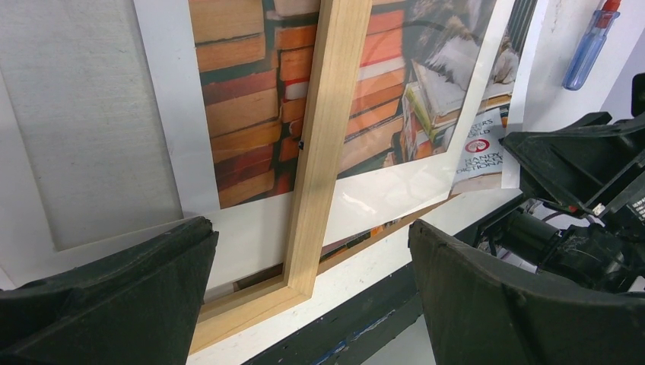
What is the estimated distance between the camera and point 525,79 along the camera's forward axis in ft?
0.993

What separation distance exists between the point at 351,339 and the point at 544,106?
13.39 inches

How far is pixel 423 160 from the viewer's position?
251mm

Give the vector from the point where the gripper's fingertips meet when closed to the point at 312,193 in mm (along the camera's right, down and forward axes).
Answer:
(1, -13, 24)

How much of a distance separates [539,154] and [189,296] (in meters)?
0.285

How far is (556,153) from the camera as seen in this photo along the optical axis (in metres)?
0.270

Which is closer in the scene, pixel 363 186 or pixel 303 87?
pixel 303 87

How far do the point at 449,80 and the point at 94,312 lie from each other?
229mm

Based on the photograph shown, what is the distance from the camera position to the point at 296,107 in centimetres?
15.7

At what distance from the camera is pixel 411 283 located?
14.39 inches

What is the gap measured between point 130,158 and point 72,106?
2.5 cm

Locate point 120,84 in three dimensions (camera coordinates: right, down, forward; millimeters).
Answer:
(-66, -34, 108)

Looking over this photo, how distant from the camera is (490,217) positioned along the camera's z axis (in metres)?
0.439

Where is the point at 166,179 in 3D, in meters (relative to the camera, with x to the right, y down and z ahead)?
(-0.063, -0.003, 0.133)

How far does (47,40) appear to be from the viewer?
0.092 metres

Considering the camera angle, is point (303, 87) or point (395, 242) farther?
point (395, 242)

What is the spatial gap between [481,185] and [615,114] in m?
0.486

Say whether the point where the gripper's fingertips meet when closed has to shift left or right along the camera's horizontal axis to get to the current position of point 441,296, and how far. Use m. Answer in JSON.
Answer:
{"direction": "right", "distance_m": 0.045}

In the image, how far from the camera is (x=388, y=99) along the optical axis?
0.193 meters

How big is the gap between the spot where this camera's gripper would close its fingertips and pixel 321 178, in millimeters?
31

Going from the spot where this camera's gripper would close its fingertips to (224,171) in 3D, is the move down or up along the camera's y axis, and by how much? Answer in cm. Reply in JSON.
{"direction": "up", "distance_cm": 2.4}

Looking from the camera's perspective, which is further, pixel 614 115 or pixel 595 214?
pixel 614 115

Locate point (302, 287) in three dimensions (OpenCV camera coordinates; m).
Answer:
(-0.011, 0.063, 0.204)

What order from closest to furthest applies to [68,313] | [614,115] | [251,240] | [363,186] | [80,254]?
[68,313], [80,254], [251,240], [363,186], [614,115]

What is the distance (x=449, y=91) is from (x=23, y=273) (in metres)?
0.248

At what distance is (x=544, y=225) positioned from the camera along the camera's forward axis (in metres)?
0.450

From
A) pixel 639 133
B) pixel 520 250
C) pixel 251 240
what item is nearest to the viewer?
pixel 251 240
